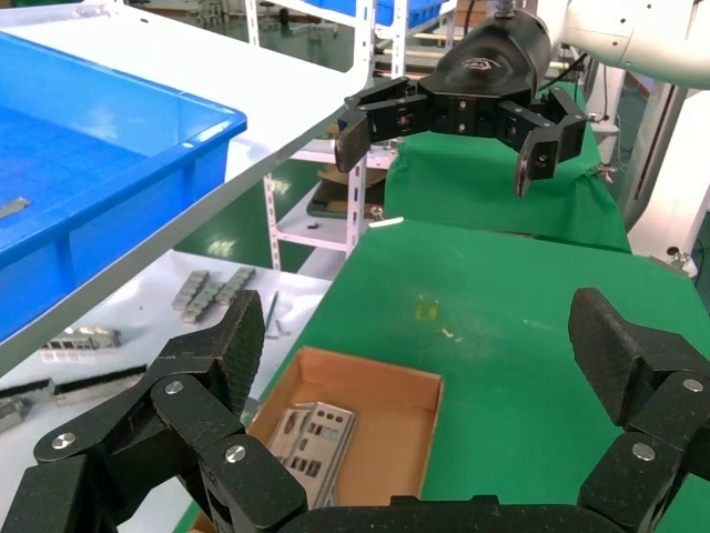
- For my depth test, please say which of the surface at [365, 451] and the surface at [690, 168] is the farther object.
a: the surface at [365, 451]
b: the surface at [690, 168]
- b
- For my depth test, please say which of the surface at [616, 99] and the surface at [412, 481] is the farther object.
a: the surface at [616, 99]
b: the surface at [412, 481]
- a
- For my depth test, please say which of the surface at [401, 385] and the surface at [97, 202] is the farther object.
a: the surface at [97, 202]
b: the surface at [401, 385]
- b
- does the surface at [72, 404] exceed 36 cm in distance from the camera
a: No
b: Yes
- b
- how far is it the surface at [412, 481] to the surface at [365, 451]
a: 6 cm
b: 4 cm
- a
